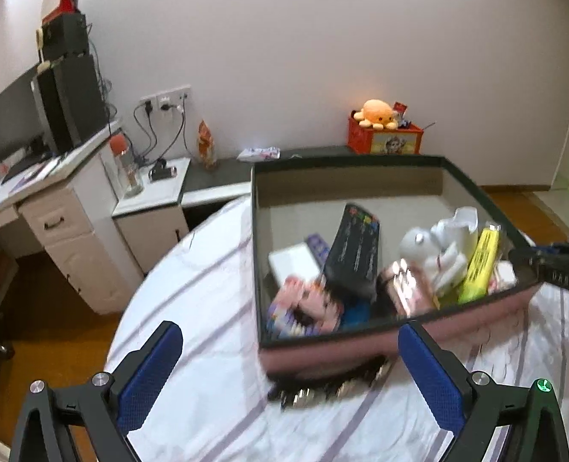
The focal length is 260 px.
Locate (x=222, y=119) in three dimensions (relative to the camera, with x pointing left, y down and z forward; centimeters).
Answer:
(28.8, -52.0, 112.7)

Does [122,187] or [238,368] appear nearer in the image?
[238,368]

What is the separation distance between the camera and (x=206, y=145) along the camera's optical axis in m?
1.082

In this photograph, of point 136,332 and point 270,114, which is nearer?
point 136,332

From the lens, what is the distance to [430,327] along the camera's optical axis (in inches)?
6.16

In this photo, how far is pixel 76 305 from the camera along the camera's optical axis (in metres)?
1.058

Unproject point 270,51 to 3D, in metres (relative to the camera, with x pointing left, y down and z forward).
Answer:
(0.063, -0.794, 0.962)

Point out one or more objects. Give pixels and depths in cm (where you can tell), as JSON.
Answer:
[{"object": "monitor", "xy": [13, 120]}, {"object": "open box", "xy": [337, 163], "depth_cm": 32.7}]

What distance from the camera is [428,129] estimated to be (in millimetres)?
1314

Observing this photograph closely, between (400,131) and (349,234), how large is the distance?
1074mm

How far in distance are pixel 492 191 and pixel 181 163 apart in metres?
2.304

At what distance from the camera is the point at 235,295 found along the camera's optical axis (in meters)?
0.232

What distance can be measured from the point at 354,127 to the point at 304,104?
26.3 cm

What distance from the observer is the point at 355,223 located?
252mm

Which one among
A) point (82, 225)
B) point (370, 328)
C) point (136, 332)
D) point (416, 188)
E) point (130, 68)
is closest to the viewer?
point (370, 328)

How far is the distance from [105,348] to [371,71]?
1804 millimetres

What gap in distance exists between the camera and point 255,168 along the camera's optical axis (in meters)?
0.313

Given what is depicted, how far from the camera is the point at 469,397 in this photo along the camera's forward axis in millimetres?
52
